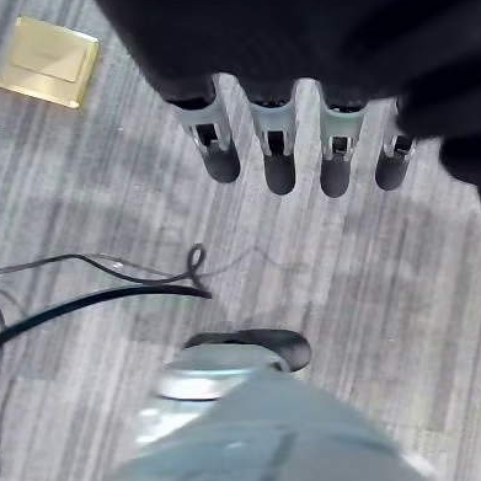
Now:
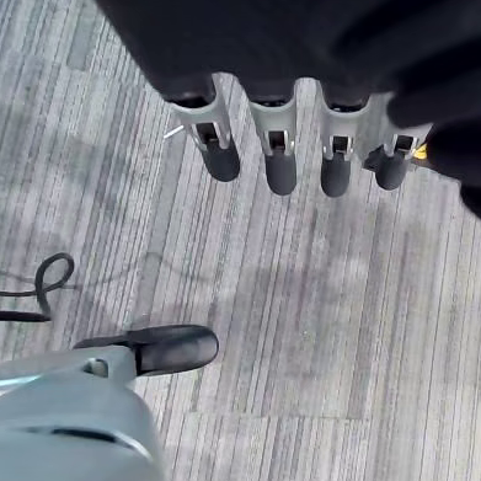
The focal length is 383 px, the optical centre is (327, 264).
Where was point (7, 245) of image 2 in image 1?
[140, 245]
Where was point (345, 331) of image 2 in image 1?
[429, 341]
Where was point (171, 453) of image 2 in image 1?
hidden
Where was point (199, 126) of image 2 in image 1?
on the gripper
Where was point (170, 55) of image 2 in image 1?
on the gripper
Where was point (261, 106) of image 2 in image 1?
on the gripper
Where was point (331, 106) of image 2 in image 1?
on the gripper
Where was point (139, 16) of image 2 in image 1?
on the gripper
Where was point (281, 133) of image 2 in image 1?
on the gripper
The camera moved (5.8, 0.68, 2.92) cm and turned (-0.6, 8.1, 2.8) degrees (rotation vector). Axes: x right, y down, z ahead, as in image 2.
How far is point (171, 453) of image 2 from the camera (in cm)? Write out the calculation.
In image 1: hidden, so can't triangulate
Depth: about 56.0 cm
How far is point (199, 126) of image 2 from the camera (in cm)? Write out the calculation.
In image 1: it moves with the camera, so can't triangulate
Depth: about 13.2 cm
